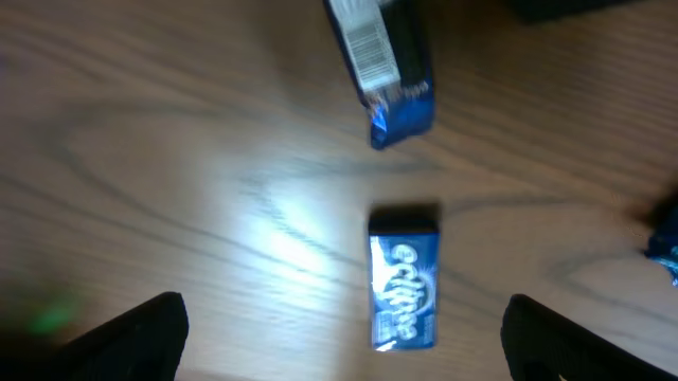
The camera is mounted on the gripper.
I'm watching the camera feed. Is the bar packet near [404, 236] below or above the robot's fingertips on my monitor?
Above
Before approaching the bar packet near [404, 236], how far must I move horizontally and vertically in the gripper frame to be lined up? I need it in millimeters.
Right: 33 millimeters and down: 27 millimeters
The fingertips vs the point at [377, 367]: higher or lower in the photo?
Higher
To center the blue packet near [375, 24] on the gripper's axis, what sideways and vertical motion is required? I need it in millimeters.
Right: 15 millimeters and up: 72 millimeters
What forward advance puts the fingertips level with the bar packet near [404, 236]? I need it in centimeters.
Approximately 7.9 centimeters
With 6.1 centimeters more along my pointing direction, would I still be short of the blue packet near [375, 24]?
Yes
